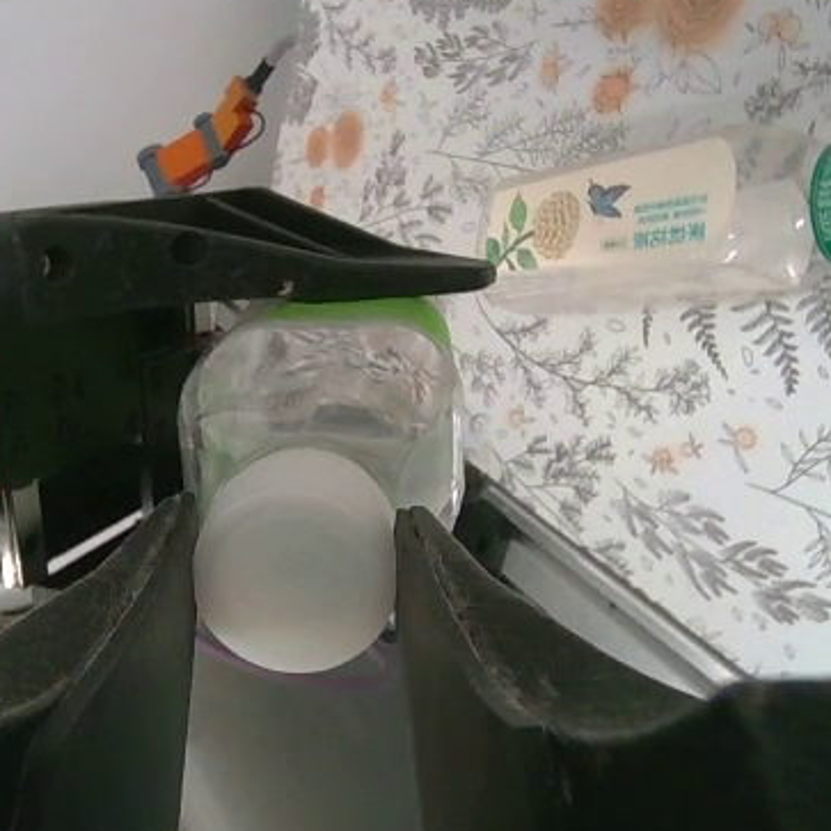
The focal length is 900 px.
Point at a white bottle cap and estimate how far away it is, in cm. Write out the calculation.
Position in the image: (294, 571)
Edge pixels: (295, 447), (295, 674)
Apparent size = 674 − 447 = 227 px
Actual size ≈ 3.6 cm
Depth = focal length × actual size / apparent size = 900 × 3.6 / 227 = 14.3 cm
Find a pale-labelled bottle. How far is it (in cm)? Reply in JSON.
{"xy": [694, 204], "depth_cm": 31.6}
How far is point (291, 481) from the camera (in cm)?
14.0
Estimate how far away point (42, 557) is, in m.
0.214
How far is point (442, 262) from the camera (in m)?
0.211
